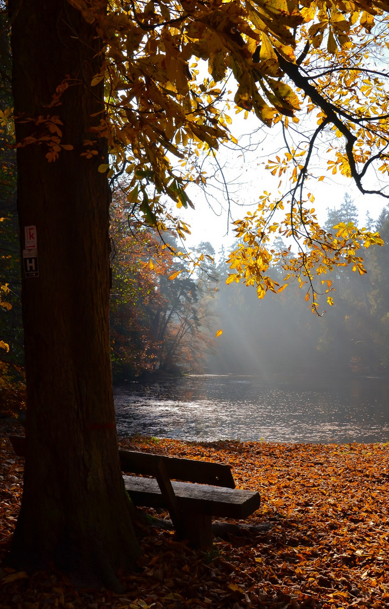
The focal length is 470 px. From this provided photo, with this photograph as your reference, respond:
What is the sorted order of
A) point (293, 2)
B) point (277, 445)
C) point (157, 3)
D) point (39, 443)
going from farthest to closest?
point (277, 445), point (39, 443), point (157, 3), point (293, 2)

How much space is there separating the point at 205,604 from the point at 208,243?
193 ft

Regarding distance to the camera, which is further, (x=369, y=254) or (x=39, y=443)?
(x=369, y=254)

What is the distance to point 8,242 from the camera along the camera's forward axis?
11836 millimetres

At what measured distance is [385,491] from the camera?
566cm

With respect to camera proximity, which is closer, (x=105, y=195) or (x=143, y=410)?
(x=105, y=195)

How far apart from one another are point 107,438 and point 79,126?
6.61 feet

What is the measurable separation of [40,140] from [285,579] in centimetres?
321

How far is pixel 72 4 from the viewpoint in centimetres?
234

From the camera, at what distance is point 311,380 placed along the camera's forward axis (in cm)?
4056

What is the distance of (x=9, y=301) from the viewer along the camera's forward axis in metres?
12.1

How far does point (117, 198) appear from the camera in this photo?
18.4 meters

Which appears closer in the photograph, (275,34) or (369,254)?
(275,34)

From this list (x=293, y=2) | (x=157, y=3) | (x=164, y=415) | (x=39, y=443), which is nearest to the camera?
(x=293, y=2)

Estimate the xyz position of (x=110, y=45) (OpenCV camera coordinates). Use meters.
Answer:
(-0.46, -1.40, 2.55)

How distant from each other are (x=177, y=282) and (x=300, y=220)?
1127 inches

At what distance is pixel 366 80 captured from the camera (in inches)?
207

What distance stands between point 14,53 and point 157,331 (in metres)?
30.6

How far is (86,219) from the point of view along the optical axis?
118 inches

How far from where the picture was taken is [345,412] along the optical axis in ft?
61.4

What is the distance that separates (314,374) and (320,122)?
153 feet

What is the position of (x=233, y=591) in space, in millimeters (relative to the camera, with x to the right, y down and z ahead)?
(234, 1722, 2832)

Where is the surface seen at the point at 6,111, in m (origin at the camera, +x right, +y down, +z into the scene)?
(-1.85, -1.90, 4.64)
